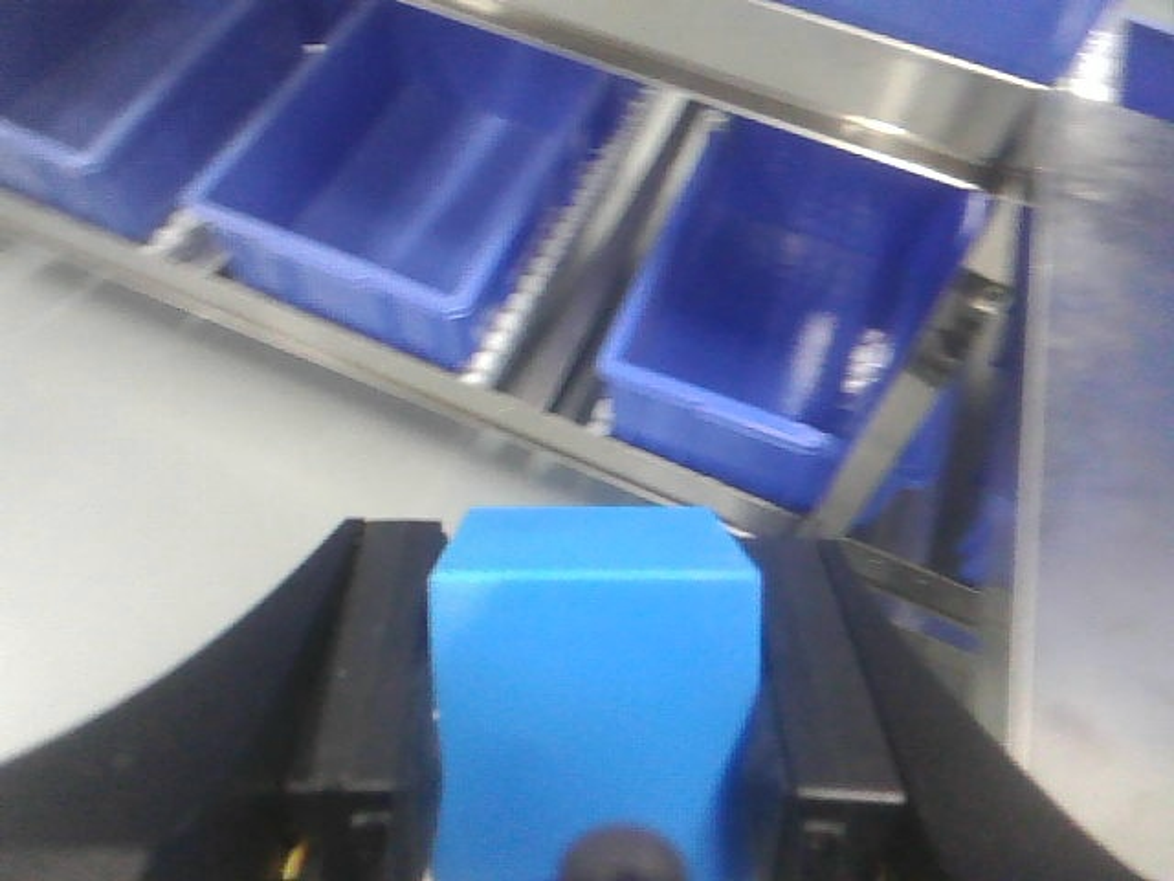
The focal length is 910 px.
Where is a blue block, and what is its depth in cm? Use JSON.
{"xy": [597, 632], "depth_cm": 9.3}
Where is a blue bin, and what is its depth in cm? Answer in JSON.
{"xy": [393, 184], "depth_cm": 119.7}
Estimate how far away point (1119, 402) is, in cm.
43.5
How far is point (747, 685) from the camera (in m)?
0.09
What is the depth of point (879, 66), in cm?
50.8
